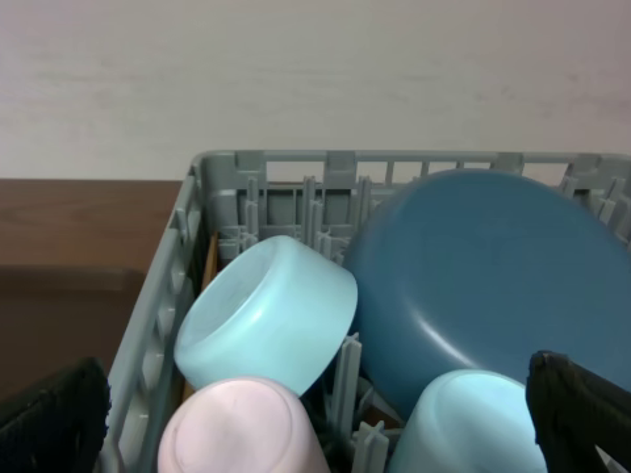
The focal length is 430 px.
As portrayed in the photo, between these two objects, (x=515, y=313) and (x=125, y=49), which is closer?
(x=515, y=313)

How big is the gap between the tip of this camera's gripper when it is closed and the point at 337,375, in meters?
0.139

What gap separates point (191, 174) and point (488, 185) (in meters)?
0.246

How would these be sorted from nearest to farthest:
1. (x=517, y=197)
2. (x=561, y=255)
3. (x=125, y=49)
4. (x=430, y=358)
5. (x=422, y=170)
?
(x=430, y=358) → (x=561, y=255) → (x=517, y=197) → (x=422, y=170) → (x=125, y=49)

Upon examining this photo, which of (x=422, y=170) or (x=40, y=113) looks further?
(x=40, y=113)

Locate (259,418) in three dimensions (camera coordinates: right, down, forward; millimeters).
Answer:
(-21, 68, 160)

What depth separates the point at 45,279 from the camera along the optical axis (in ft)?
1.254

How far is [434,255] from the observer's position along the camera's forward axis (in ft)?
0.823

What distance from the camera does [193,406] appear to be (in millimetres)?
166

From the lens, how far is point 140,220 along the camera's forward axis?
1.653ft

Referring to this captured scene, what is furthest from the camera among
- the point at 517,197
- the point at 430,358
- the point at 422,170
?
the point at 422,170

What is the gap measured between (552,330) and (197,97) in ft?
1.626

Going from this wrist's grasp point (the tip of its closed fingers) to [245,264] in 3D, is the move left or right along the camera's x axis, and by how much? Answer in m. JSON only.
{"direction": "left", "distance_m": 0.040}

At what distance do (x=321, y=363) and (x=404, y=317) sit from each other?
0.053m

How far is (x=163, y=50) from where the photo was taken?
0.529 meters

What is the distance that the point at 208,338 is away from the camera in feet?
0.680

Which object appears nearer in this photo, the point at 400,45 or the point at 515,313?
the point at 515,313

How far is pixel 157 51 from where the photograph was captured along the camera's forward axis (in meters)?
0.529

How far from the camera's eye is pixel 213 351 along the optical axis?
8.06 inches

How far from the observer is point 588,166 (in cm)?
47.8

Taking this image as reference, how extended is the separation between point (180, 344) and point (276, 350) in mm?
65

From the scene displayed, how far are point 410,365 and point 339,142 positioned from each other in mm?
428

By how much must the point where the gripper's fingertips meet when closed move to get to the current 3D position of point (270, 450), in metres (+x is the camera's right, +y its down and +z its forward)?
(-0.014, 0.041, 0.055)

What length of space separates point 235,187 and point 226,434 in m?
0.319

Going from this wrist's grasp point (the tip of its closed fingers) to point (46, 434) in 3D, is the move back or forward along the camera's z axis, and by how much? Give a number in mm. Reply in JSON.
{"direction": "back", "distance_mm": 21}

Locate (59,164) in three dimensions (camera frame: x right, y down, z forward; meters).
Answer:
(-0.359, -0.100, 0.588)

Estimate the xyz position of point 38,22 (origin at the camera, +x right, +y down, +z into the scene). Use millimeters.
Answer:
(-334, -258, 502)
